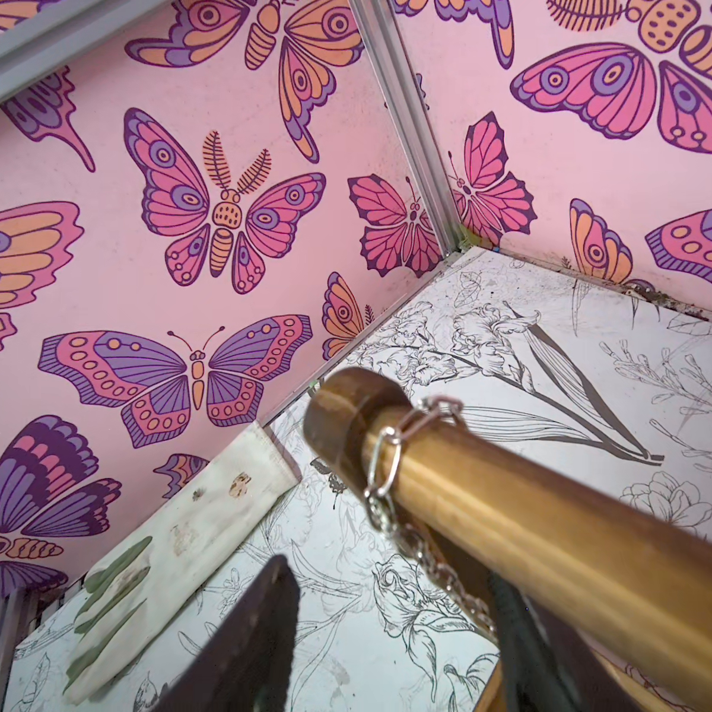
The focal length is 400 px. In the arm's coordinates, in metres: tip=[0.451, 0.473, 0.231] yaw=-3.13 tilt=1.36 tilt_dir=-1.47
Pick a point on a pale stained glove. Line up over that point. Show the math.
Pale stained glove: pixel (154, 569)
Spot straight below the gripper: below the picture
Error right in the picture ~ -0.354 m
Error up in the picture ~ 0.139 m
Picture right, in the arm's axes = (cos(yaw), sin(yaw)) = (cos(-3.13), sin(-3.13)) = (-1.000, -0.012)
Picture up, in the arm's axes = (-sin(yaw), cos(yaw)) = (0.012, -1.000)
Move = error right * picture right + error up * picture up = -0.354 * (-1.000, -0.012) + 0.139 * (0.012, -1.000) = (0.356, -0.135) m
Target = tip + move = (0.451, 0.473) + (0.356, -0.135) = (0.807, 0.338) m
Length of the move = sqrt(0.356**2 + (-0.135)**2) = 0.381 m
Lined up to begin with (within 0.02 m)? 0.381 >= 0.02, so no
